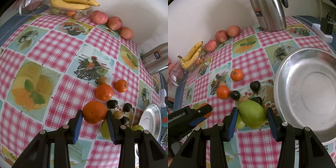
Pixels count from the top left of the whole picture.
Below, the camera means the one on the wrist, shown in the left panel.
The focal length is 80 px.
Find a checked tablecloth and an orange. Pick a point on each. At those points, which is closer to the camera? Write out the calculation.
Checked tablecloth: pixel (61, 48), depth: about 17.8 cm
Orange: pixel (94, 112), depth: about 10.2 cm
Comparison: 10.2 < 17.8
Closer to the camera: orange
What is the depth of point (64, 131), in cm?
6.6
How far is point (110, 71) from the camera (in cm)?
22.5
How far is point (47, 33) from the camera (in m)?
0.168
